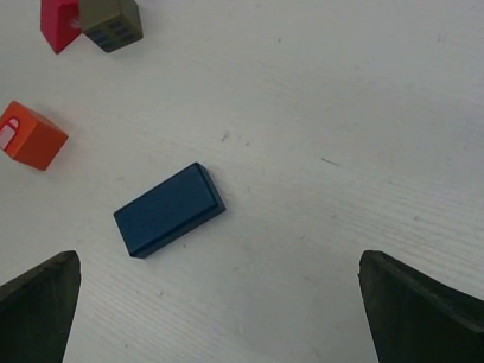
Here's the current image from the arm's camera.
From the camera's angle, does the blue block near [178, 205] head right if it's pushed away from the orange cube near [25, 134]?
Yes

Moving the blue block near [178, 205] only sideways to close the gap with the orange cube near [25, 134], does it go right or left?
Left

